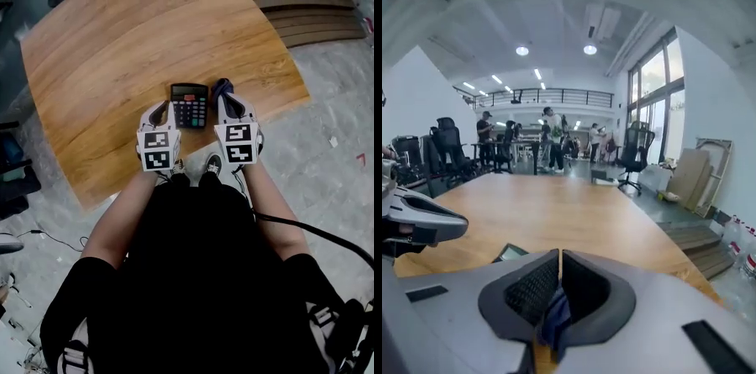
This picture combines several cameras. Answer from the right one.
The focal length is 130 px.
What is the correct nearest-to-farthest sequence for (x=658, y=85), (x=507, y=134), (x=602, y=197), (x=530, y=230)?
(x=530, y=230), (x=602, y=197), (x=507, y=134), (x=658, y=85)

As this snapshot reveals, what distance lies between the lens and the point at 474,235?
29.3 centimetres

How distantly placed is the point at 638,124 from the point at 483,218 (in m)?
2.335

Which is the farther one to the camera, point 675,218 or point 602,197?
point 675,218

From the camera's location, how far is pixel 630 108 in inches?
183.93

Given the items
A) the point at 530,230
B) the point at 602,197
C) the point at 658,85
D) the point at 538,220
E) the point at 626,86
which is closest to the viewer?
the point at 530,230

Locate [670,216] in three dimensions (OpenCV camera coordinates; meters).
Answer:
(1.386, 0.396, 1.468)

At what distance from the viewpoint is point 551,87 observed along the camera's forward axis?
5.218 m

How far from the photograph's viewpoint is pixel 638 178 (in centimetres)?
302.1

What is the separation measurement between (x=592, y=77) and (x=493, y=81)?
4909mm

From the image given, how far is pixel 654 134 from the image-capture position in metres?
1.869

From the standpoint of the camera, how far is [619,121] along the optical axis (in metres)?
5.182

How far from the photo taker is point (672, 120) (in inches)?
103.38

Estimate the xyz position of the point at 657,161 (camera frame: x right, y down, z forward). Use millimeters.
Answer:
(2574, -737, 3272)

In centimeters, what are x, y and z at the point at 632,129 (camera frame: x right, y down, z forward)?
(105.2, -93.6, 187.2)

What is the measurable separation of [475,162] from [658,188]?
339.4 centimetres

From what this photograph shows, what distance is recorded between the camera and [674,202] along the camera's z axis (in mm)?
1897

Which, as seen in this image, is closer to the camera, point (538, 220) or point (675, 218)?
point (538, 220)

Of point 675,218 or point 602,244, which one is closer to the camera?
point 602,244

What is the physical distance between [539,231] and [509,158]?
8.134 ft

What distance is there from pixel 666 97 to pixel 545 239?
4521 millimetres

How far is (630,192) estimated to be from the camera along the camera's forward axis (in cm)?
225.4

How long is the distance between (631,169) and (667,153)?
184.2 cm
